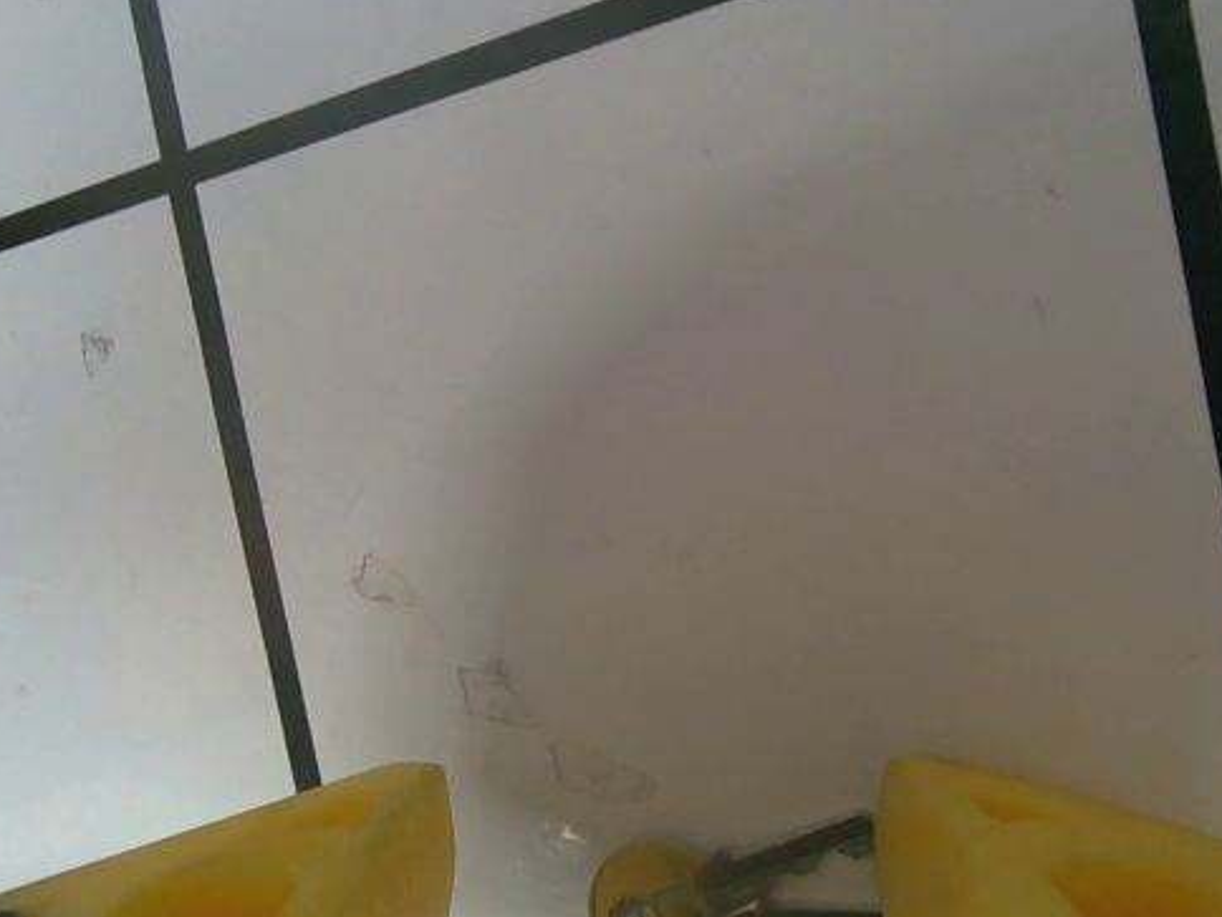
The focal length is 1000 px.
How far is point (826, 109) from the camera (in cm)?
8.9
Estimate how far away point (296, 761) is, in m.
0.12
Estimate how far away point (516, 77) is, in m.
0.10
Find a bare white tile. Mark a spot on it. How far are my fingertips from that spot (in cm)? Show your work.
Where the fingertips would meet: at (667, 810), depth ≈ 9.3 cm
Bare white tile: at (723, 387), depth ≈ 9.4 cm
Ahead = object depth - fingertip depth = 9.4 - 9.3 = 0.1 cm
Right of the fingertips ≈ 0.5 cm
Down from the fingertips ≈ -4.0 cm
Total distance = √(ahead² + right² + down²) = √(0.1² + 0.5² + (-4.0)²) = 4.0 cm
